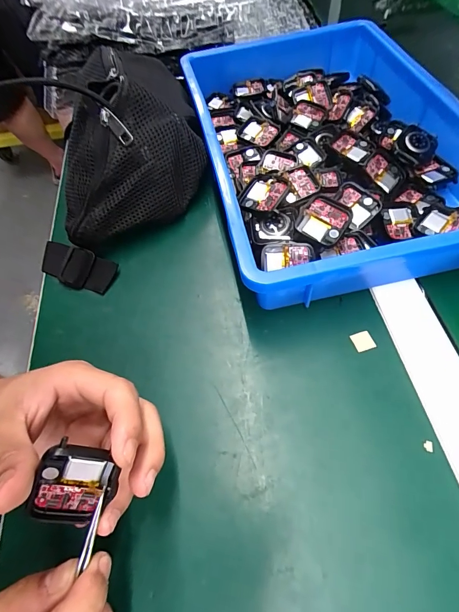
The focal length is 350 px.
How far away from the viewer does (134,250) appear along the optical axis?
0.340 metres

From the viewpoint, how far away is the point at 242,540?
0.704ft

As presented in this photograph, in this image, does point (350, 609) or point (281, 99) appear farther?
point (281, 99)

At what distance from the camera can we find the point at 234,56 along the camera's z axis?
45.3 cm

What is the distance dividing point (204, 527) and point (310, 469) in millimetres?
78

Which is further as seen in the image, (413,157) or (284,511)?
(413,157)

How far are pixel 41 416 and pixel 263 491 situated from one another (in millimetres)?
147

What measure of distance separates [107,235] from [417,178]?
0.311 m

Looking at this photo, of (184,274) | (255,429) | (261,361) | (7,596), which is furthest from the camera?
(184,274)

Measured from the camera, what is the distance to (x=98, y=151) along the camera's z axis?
312mm

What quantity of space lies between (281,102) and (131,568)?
456mm

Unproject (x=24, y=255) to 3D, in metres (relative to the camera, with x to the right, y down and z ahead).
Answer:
(-0.767, -0.191, 1.292)

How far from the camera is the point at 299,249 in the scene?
0.278m

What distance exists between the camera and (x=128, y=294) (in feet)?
1.054

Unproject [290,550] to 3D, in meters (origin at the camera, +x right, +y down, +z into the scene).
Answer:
(0.037, 0.148, 0.209)

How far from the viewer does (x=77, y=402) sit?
8.14 inches

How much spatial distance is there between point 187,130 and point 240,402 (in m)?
0.266

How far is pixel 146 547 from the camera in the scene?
0.218 metres

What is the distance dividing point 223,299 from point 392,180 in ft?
0.712

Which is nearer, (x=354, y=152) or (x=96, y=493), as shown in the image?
(x=96, y=493)

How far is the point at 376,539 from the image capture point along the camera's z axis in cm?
20.8

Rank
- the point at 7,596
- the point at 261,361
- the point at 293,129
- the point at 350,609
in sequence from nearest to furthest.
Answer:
the point at 7,596 → the point at 350,609 → the point at 261,361 → the point at 293,129

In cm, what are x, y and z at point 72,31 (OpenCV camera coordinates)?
(-20.1, -35.0, 44.2)
